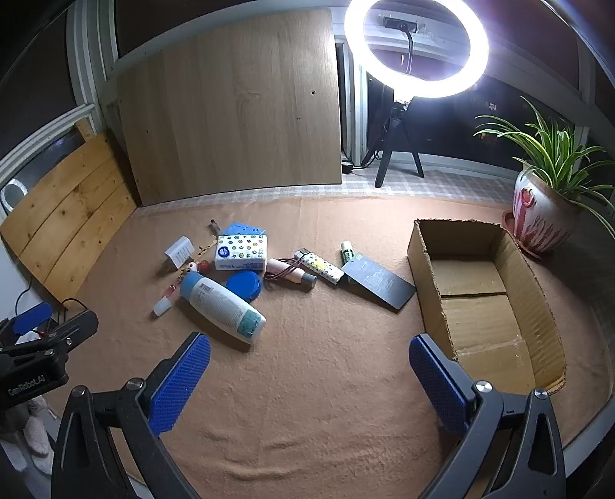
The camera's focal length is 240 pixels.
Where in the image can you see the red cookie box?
can't see any red cookie box
Is there a black flat box in this image?
yes
Find the real distance, not the image one, between the spot at pixel (358, 77) and the spot at pixel (366, 247).
around 390 millimeters
